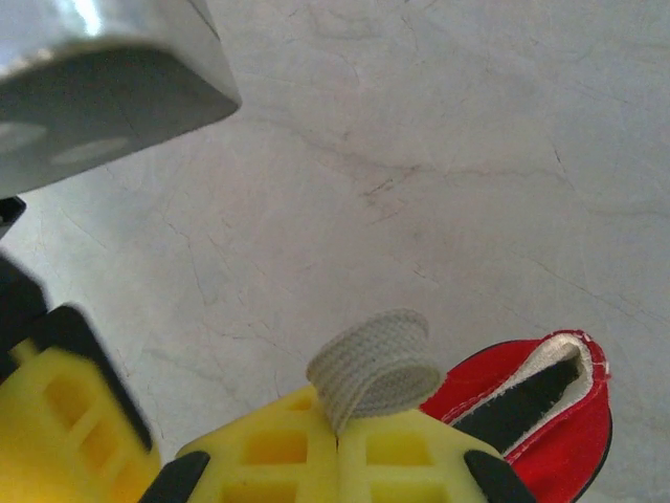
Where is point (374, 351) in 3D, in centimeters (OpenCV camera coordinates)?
(0.7, 1.6, 6.8)

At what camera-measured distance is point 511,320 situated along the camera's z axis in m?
0.220

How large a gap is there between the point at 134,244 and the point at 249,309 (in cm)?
12.3

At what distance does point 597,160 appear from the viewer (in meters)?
0.247

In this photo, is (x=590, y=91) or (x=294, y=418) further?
(x=590, y=91)

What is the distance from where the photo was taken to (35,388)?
74 mm

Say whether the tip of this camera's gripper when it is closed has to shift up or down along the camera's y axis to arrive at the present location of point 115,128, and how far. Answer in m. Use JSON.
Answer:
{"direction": "up", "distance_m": 0.054}

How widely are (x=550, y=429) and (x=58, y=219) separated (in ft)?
1.300

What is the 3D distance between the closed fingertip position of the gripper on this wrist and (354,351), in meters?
0.031

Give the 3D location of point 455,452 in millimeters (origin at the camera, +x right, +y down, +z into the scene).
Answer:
(19, 31, 63)

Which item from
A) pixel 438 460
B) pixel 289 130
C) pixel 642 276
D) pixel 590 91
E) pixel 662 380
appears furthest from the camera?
pixel 289 130

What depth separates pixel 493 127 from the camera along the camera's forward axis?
27.9 centimetres

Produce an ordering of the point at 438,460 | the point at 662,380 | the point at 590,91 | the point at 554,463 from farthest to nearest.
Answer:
the point at 590,91
the point at 662,380
the point at 554,463
the point at 438,460

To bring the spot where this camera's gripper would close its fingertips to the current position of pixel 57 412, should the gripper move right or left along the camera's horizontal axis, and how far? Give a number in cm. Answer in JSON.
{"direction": "left", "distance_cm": 5.3}

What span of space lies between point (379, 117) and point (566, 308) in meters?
0.185

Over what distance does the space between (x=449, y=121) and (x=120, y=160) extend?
288mm

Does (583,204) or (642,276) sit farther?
(583,204)

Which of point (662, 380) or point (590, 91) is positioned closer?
point (662, 380)

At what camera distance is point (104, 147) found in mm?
70

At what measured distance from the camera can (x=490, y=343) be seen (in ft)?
0.714

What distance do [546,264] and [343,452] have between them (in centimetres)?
20.4

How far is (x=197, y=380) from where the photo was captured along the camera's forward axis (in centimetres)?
25.4

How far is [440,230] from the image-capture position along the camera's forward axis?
255mm

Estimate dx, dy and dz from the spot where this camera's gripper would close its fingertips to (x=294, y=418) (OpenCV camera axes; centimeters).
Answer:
(-0.8, -0.5, -1.8)

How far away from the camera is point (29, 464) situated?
0.074 meters

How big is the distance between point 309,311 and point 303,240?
51mm

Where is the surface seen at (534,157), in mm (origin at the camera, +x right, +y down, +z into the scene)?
(130, -60, 260)
